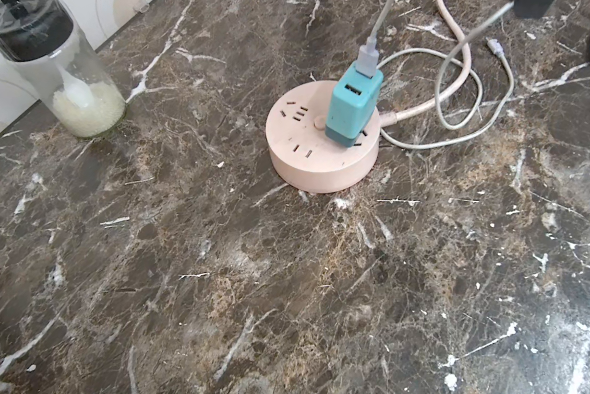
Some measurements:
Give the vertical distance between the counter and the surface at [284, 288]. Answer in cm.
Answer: 0.0
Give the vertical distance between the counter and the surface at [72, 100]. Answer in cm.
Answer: 3.8
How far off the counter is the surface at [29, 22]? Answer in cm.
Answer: 10.8
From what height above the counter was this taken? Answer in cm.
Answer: 25.7
